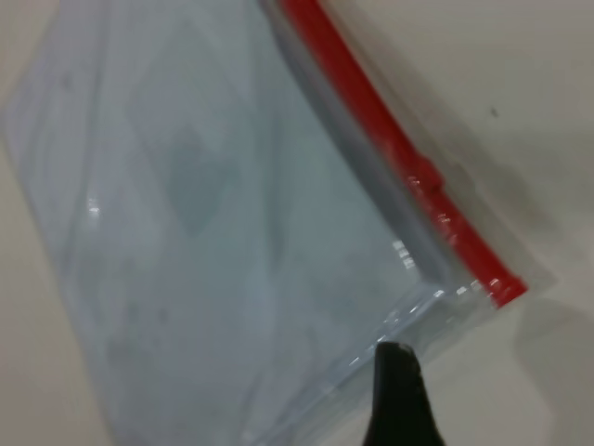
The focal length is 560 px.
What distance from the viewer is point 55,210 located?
361 mm

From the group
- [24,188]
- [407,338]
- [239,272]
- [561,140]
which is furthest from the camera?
[24,188]

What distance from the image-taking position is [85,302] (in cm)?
33.9

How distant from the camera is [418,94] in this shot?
0.691 feet

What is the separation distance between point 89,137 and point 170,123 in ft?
0.240

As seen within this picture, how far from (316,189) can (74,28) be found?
0.695 feet

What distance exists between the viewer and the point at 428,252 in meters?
0.203

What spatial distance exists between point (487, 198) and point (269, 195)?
96 mm

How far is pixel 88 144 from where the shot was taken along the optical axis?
339mm

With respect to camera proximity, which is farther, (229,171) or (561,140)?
(229,171)

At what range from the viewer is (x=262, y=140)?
25.4 cm

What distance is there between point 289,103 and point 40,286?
8.90 inches

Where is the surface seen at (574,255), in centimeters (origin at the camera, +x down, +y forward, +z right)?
(0.9, 17.7, 8.8)

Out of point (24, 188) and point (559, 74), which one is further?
point (24, 188)

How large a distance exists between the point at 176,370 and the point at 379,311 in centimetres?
12.4

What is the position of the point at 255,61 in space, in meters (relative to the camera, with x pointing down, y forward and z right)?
(-0.075, 0.257, -0.016)

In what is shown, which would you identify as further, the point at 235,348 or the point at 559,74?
the point at 235,348

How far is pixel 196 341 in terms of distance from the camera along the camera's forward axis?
0.278 m

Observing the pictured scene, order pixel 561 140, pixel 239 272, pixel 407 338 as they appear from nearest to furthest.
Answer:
pixel 561 140 < pixel 407 338 < pixel 239 272

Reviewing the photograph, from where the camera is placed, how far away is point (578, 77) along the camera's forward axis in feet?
0.585

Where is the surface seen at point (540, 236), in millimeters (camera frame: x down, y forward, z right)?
(3, 183, 80)

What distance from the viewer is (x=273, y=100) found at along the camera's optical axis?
0.251 m

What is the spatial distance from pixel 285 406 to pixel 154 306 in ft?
0.317
